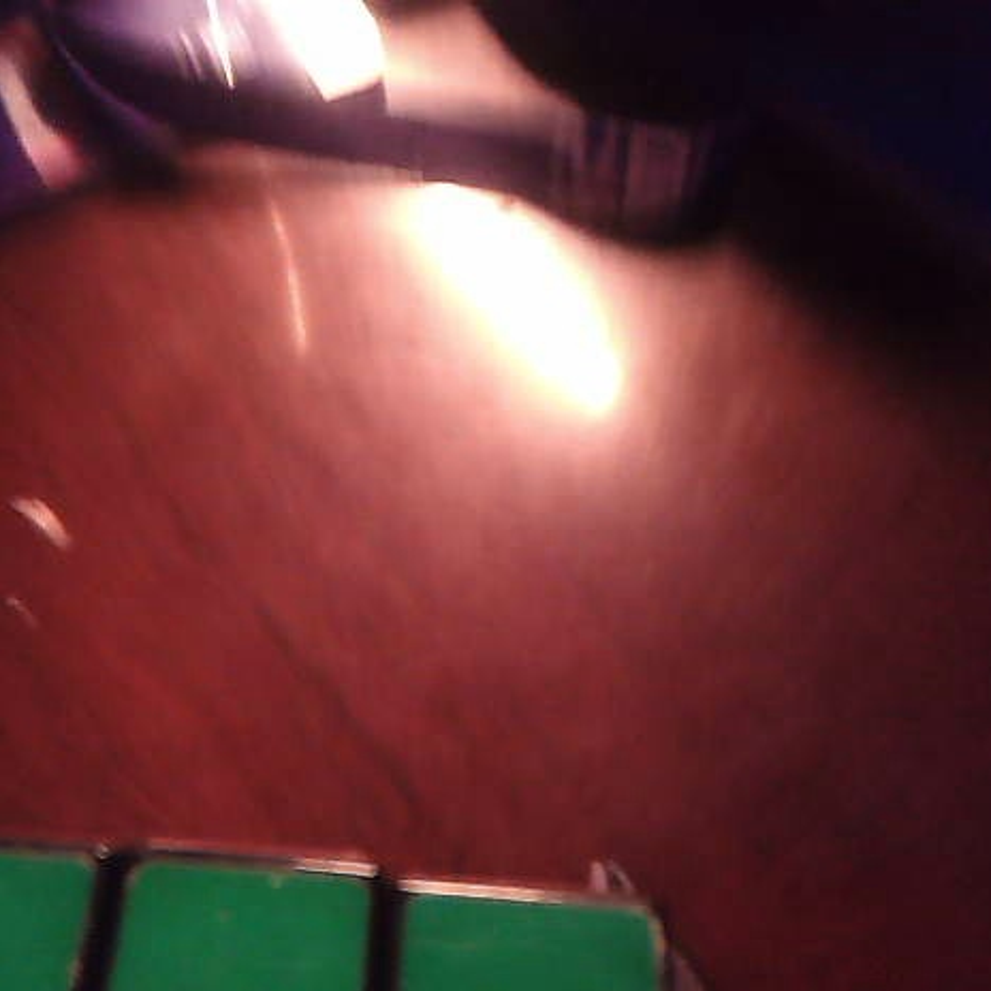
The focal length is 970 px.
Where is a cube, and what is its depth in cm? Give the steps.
Location: (246, 940)
Edges: (117, 938), (369, 954)
Span in pixels = √((369 − 117)² + (954 − 938)²) = 253 px
Actual span ≈ 1.7 cm
Depth = focal length × actual span ÷ span in pixels = 970 × 1.7 ÷ 253 = 6.5 cm
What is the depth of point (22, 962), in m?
0.067
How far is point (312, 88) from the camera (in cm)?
18.5
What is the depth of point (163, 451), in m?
0.160
